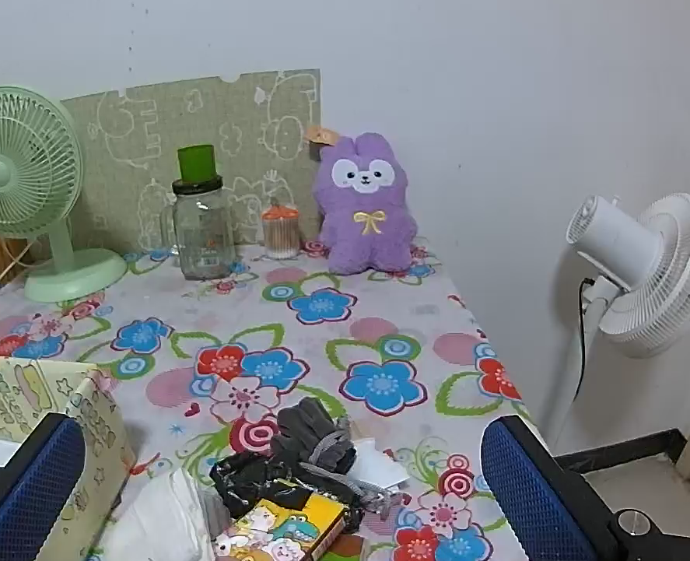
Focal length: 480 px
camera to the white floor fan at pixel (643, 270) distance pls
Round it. 66 cm
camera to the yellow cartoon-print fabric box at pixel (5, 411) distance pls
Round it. 31 cm
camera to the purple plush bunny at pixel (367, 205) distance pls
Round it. 66 cm
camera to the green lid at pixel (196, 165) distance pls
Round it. 61 cm
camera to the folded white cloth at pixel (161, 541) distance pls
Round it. 22 cm
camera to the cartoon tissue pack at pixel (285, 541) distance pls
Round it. 23 cm
